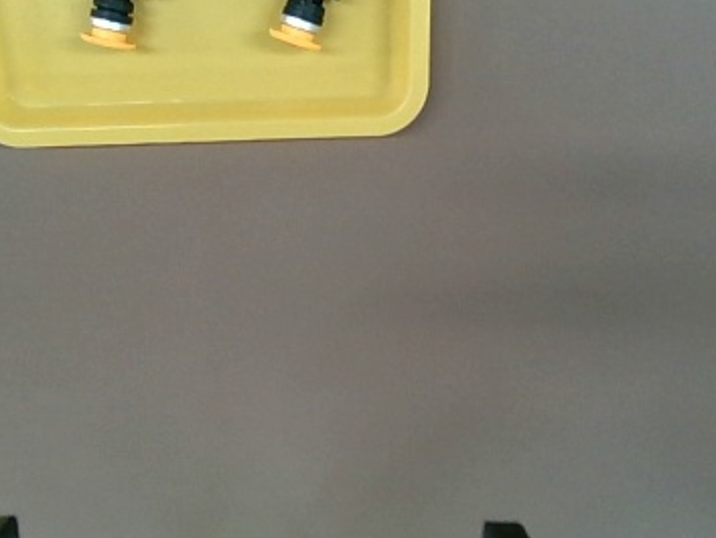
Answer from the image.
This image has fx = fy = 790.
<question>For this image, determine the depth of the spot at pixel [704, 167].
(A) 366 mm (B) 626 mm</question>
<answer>B</answer>
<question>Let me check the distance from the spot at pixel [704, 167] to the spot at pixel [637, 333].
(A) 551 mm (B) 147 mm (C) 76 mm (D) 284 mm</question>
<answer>B</answer>
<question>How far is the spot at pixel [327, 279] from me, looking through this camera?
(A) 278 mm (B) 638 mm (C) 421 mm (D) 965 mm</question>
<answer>B</answer>
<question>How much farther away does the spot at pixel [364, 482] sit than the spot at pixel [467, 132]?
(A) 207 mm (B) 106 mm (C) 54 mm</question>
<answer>B</answer>
